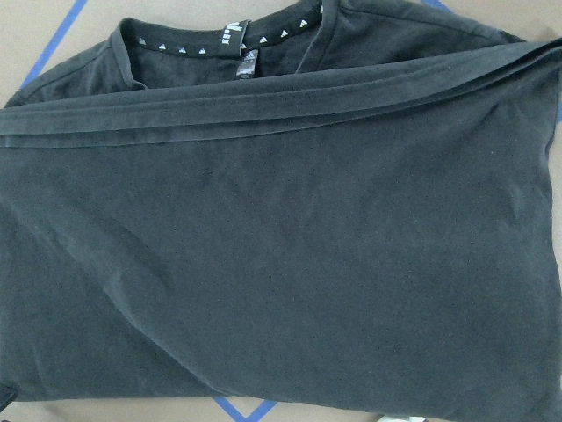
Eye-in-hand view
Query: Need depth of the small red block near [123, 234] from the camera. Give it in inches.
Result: I can't see the small red block here.
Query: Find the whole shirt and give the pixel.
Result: [281, 245]
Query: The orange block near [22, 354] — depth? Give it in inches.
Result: I can't tell, because I don't see any orange block.
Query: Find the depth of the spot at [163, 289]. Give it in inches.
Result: 15.3 inches
